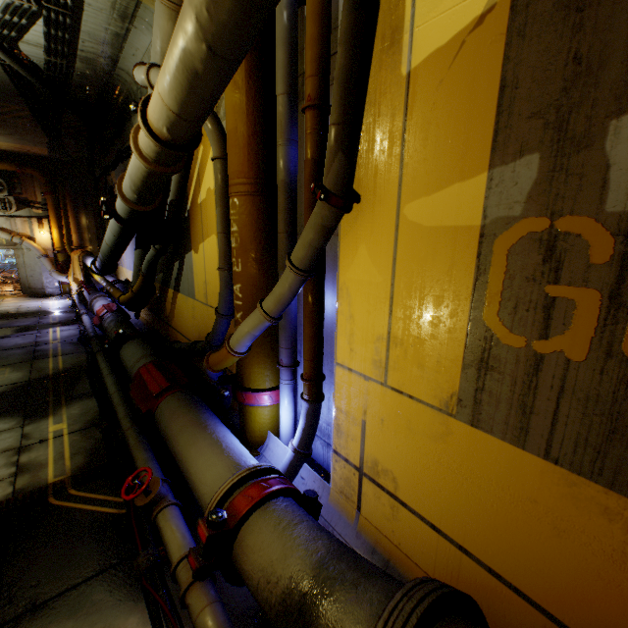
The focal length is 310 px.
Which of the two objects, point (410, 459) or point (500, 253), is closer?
point (500, 253)

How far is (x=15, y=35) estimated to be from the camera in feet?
20.1

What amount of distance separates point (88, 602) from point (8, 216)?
66.4 ft

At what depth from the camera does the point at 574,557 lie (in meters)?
1.87

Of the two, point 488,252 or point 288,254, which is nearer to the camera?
point 488,252

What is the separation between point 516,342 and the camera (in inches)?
77.1

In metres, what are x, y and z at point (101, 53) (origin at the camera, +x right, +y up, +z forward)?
(-4.70, 5.76, 6.95)

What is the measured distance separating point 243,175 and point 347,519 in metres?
4.22

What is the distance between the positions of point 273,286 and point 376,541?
3.14 m

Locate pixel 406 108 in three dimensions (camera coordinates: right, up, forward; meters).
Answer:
(0.68, 1.52, 2.32)

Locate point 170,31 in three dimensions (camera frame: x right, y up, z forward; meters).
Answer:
(-1.87, 3.66, 4.08)

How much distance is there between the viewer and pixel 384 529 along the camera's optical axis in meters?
3.11

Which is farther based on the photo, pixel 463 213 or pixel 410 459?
pixel 410 459

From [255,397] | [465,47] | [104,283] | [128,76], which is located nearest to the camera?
[465,47]

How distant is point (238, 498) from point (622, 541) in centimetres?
274

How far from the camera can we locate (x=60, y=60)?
703 cm

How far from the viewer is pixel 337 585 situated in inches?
82.0

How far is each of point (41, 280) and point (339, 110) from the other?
20841 millimetres

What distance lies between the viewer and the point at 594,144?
1.57 m

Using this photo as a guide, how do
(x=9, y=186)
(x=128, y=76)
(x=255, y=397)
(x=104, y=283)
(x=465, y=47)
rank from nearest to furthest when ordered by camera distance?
(x=465, y=47) → (x=255, y=397) → (x=128, y=76) → (x=104, y=283) → (x=9, y=186)

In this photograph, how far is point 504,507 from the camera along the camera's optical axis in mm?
2154

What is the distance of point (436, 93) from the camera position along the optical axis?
2137 mm

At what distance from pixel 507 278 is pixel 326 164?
1548mm
